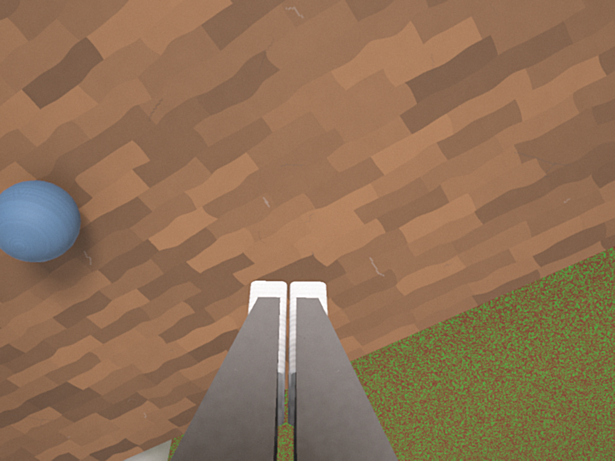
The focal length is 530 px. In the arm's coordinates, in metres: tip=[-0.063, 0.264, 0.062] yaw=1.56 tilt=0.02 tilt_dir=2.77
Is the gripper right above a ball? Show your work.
Ball: pixel (38, 221)
Spot straight below the gripper: (290, 89)
Error right in the picture ≈ -0.113 m
Error up in the picture ≈ -0.052 m
Picture right, in the arm's axes = (cos(yaw), sin(yaw)) = (cos(1.56), sin(1.56)) = (0.011, 1.000)
Picture up, in the arm's axes = (-sin(yaw), cos(yaw)) = (-1.000, 0.011)
Move = error right × picture right + error up × picture up = -0.113 × (0.011, 1.000) + (-0.052) × (-1.000, 0.011) = (0.051, -0.114) m
Goal = tip + move = (-0.063, 0.264) + (0.051, -0.114) = (-0.012, 0.150) m
Distance to move = √(0.051² + (-0.114)²) = 0.125 m
Lined up (within 0.02 m)? 0.125 ≥ 0.02, so no
